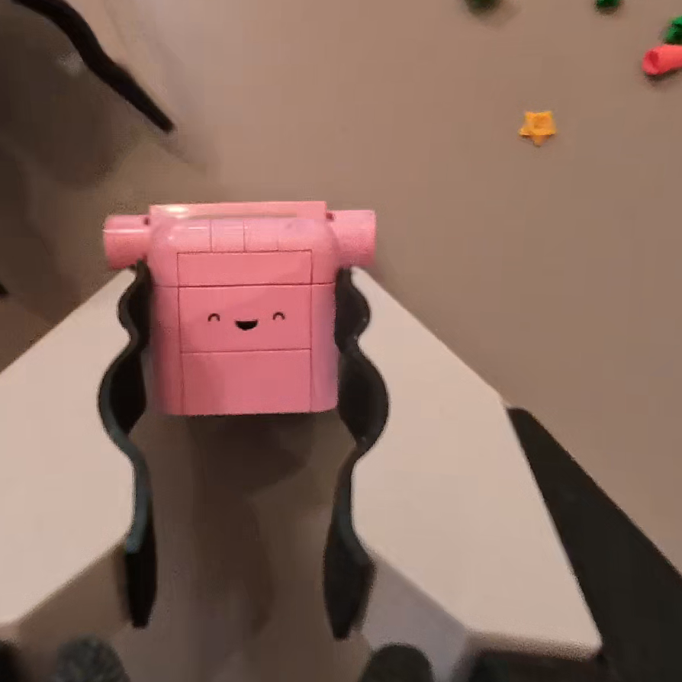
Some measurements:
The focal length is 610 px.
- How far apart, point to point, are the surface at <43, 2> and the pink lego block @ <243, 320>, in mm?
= 87
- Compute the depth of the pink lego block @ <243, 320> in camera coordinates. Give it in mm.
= 147
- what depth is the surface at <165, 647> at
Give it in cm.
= 19.0
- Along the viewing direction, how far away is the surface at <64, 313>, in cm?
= 18.7
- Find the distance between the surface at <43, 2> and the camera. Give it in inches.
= 5.1
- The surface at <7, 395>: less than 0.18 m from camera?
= yes
